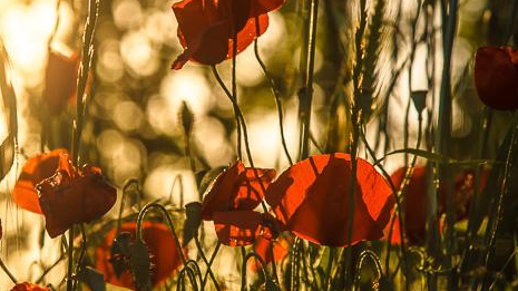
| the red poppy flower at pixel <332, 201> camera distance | 55cm |
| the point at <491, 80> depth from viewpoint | 55cm |
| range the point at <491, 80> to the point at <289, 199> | 13cm |
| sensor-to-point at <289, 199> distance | 56cm |
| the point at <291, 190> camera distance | 56cm |
